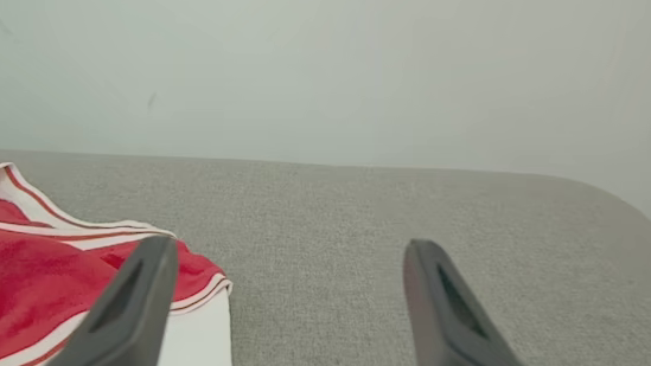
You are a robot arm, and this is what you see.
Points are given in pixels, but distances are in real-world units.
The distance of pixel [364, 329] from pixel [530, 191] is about 10.4 inches.
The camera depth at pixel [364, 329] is 12.1 inches.
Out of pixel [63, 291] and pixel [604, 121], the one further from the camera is pixel [604, 121].
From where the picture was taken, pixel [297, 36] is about 25.5 inches away.
